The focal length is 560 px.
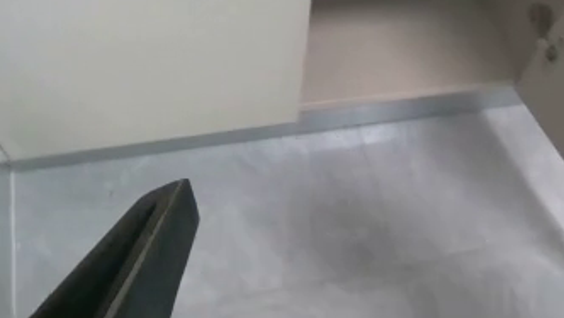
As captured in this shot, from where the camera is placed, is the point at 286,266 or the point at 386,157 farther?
the point at 386,157

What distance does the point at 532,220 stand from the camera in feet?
2.98

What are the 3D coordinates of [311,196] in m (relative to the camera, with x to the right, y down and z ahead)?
(0.050, 0.061, 0.908)

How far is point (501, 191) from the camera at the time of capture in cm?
93.2

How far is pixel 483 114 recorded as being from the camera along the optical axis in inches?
40.00

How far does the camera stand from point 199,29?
652mm

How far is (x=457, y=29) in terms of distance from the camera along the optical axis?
93.7cm

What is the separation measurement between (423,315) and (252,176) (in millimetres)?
351

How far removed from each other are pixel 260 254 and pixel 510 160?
1.575ft

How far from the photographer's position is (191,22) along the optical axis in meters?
0.64

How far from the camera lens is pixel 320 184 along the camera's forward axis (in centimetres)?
92.0

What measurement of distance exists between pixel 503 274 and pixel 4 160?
74.0 cm

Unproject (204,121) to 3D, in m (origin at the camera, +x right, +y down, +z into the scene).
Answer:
(-0.103, -0.049, 0.799)

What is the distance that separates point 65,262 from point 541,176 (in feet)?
2.58

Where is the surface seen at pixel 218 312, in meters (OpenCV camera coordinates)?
(-0.090, 0.219, 0.799)

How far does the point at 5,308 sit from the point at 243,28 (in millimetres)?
479

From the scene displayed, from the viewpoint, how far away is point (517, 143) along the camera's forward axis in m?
0.99

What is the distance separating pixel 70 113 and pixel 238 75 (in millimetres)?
207

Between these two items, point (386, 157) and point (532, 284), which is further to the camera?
point (386, 157)

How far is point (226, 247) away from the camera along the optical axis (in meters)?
0.85
